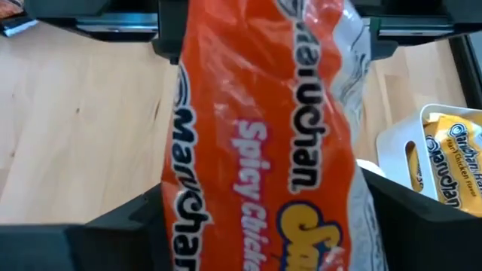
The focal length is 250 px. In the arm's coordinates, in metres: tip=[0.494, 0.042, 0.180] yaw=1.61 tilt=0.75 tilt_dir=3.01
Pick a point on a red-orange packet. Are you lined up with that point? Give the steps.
Red-orange packet: at (263, 135)
Spot straight below the gripper: (263, 175)
Offset right in the image ≈ -0.013 m
Offset up in the image ≈ 0.000 m
Image right, in the arm's axes = (cos(yaw), sin(yaw)) = (cos(1.61), sin(1.61)) = (-0.039, 0.999)
Image up, in the arm's axes = (-sin(yaw), cos(yaw)) = (-0.999, -0.039)
Move = offset right × image right + offset up × image up = -0.013 × (-0.039, 0.999) + 0.000 × (-0.999, -0.039) = (0.001, -0.013) m
New position = tip + move = (0.494, 0.042) + (0.001, -0.013) = (0.495, 0.029) m
Distance to move = √(0.001² + (-0.013)²) = 0.013 m
Lined up (within 0.02 m)? 0.013 < 0.02, so yes
